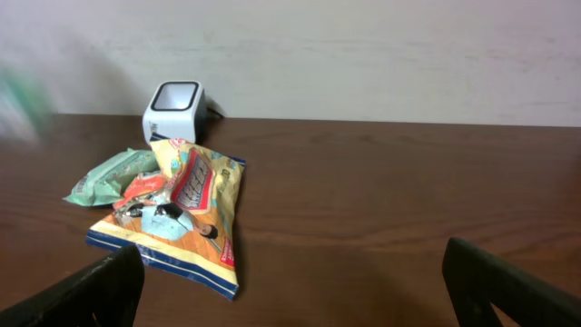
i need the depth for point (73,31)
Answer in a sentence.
The range from the camera to point (73,31) is 22.0 inches.
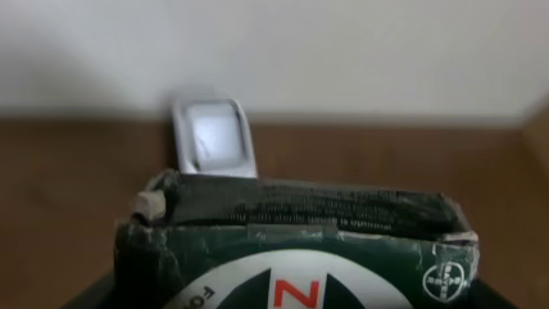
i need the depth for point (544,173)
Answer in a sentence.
The range from the camera to point (544,173) is 36.2 inches.
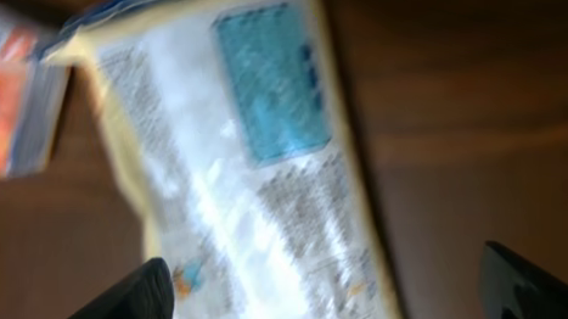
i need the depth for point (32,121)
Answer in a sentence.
The range from the camera to point (32,121) is 7.7 inches.
